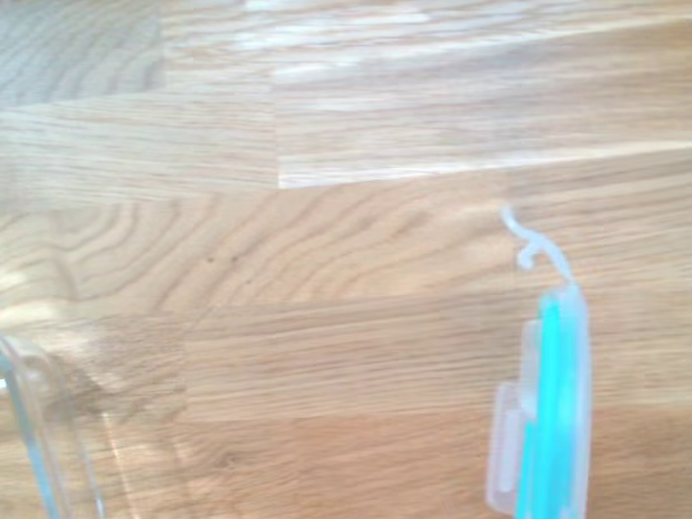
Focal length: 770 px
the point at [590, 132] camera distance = 12.4 inches.
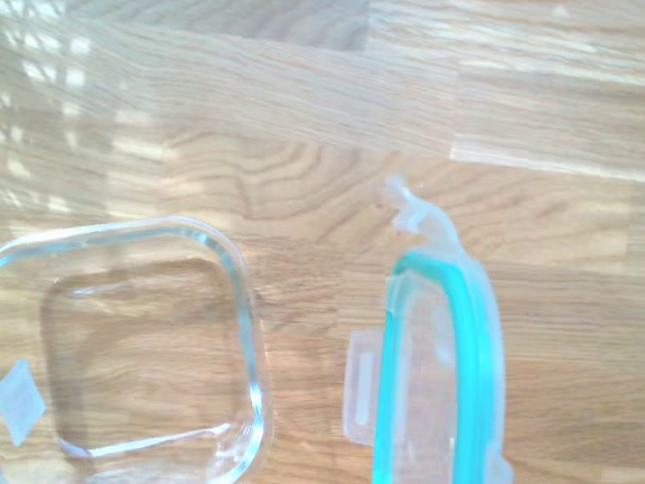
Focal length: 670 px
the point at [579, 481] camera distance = 14.1 inches.
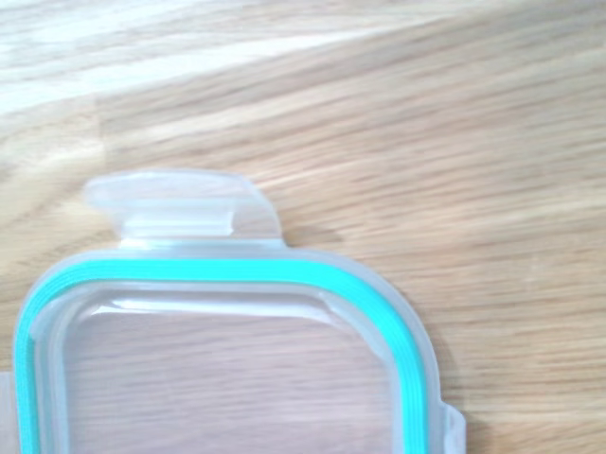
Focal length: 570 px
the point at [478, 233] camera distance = 5.7 inches.
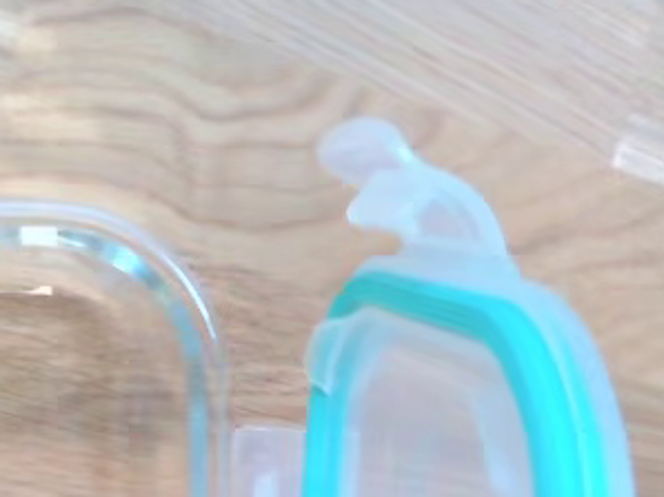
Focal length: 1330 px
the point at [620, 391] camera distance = 13.7 inches.
